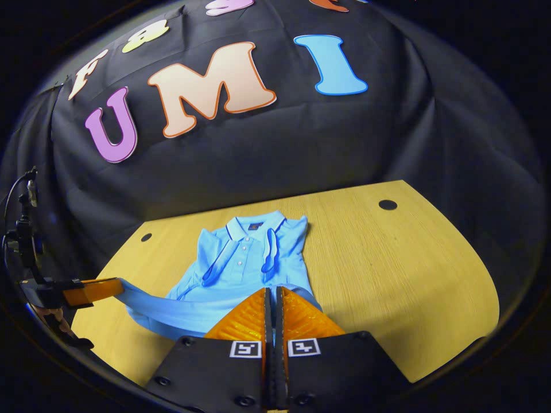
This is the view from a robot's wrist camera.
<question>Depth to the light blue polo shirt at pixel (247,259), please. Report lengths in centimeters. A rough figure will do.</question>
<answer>40 centimeters.</answer>
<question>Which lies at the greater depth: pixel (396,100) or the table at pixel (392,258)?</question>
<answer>Pixel (396,100).</answer>
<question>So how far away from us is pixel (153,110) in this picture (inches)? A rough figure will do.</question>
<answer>16 inches.</answer>
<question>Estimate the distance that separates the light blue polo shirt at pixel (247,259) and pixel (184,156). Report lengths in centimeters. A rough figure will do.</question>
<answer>41 centimeters.</answer>
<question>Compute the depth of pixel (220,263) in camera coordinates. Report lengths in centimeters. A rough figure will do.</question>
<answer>39 centimeters.</answer>
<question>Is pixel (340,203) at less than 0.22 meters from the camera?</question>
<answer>Nope.</answer>
